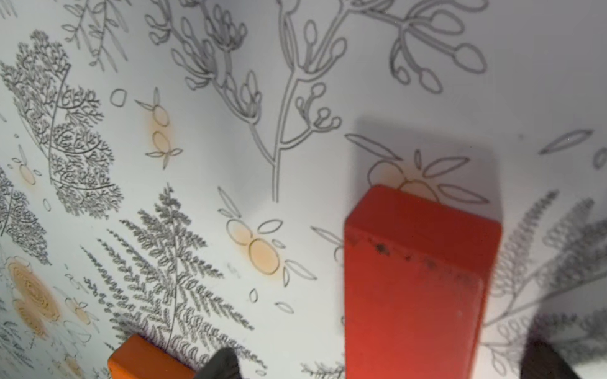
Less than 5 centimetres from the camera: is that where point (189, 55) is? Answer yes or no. No.
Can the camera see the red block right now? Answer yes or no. Yes.
